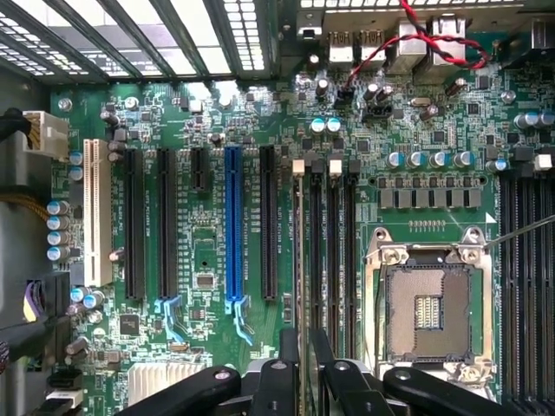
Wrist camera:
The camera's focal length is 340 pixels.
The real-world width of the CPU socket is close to 50 mm.
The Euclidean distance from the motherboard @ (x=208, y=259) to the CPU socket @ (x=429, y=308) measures 137 mm.
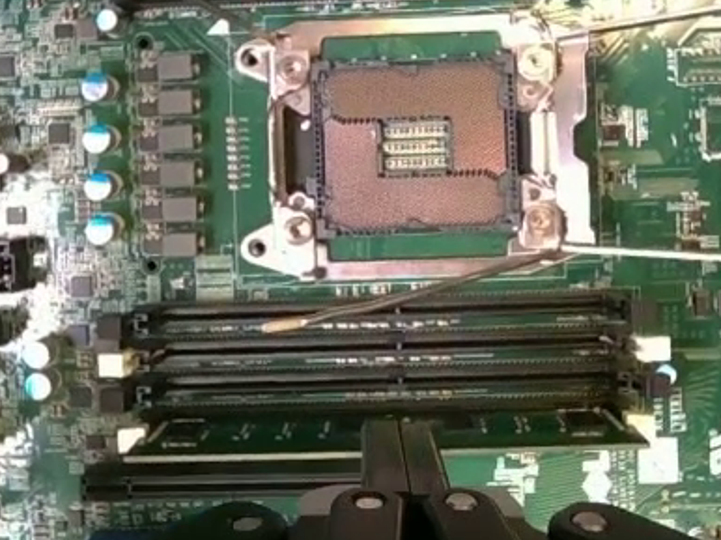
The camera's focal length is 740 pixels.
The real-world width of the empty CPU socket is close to 58 mm.
